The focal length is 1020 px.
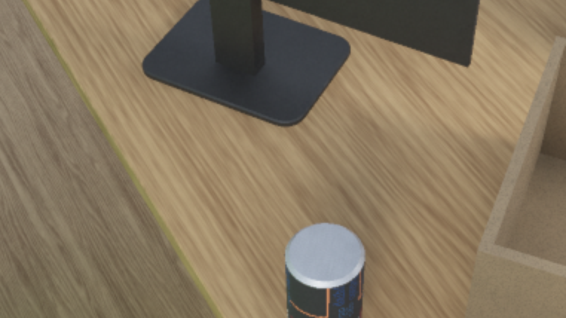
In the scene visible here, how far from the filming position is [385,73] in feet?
4.133

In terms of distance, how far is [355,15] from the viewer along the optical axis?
3.713 feet

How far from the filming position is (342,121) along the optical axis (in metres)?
1.207

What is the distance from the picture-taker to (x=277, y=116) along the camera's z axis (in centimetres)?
120.1

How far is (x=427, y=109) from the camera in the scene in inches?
47.91

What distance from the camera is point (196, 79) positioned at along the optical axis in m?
1.246

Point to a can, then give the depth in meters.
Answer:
[324,284], 0.922 meters

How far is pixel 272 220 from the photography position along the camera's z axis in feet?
3.644

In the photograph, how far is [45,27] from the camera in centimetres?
133.1
